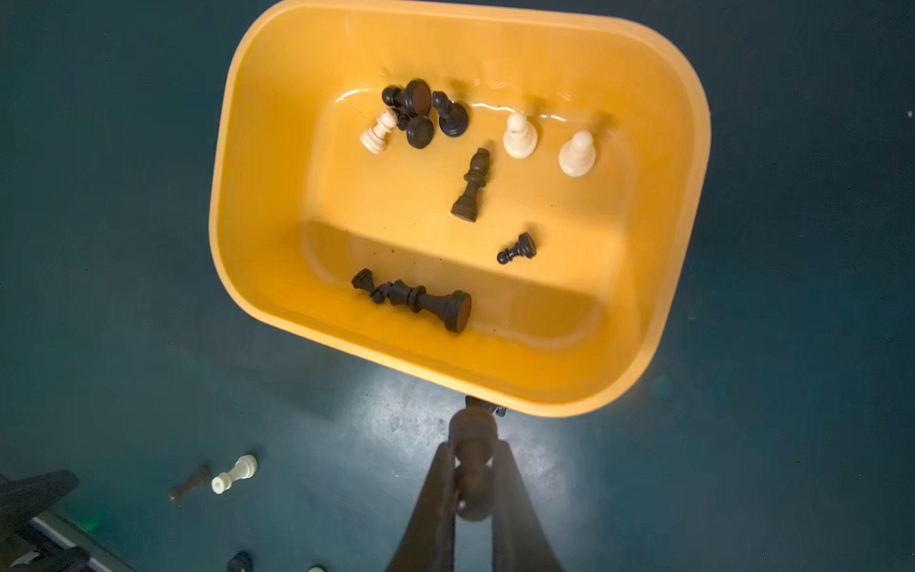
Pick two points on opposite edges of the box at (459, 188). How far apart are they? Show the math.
Actual span ≈ 24.3 cm
Endpoints: (219, 132), (687, 243)
Apparent span = √((687 − 219)² + (243 − 132)²) = 481 px
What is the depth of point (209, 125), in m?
0.274
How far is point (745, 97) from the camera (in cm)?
18.1
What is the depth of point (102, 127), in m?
0.303
